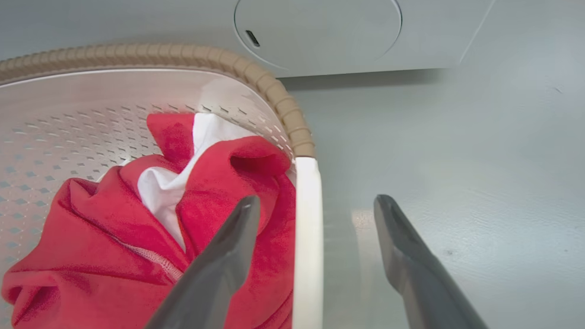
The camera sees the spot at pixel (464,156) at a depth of 9.4 in.
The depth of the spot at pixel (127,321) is 6.3 in.
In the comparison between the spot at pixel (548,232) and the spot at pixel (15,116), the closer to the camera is the spot at pixel (548,232).
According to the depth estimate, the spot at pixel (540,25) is 9.8 in from the camera.
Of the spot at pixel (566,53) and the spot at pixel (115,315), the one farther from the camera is the spot at pixel (566,53).
